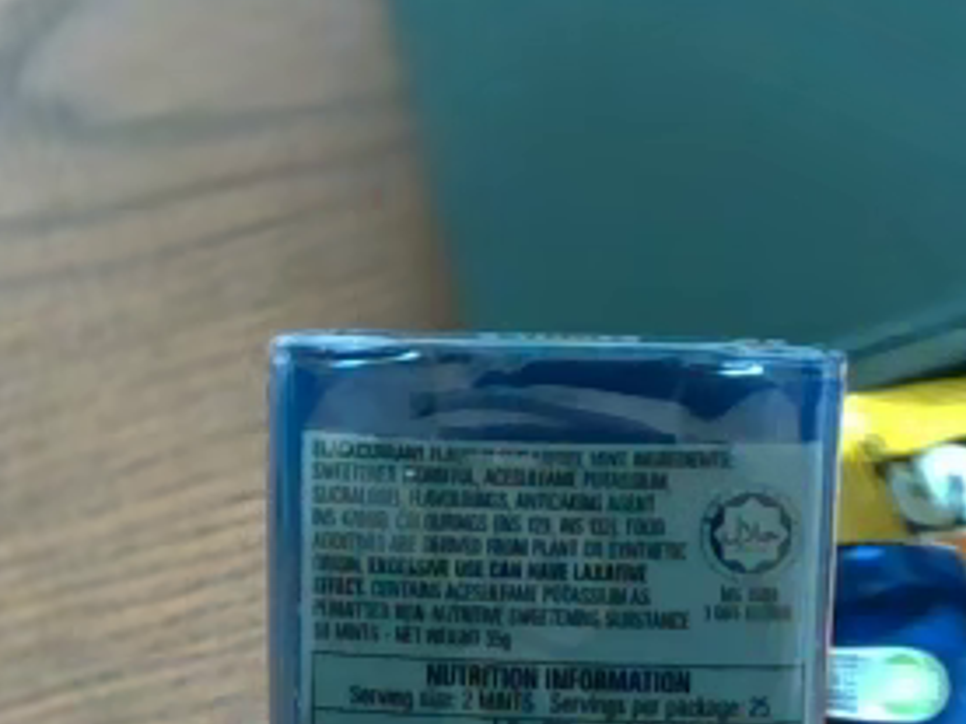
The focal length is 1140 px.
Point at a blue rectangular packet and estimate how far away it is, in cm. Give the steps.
Position in the image: (558, 494)
Edges: (274, 676), (820, 676)
Size in pixels = 820 - 274 = 546 px
Physical size: about 3.4 cm
Depth = focal length * physical size / size in pixels = 1140 * 3.4 / 546 = 7.1 cm
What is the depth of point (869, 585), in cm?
17.1
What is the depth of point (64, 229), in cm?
27.3
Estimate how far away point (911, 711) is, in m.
0.163
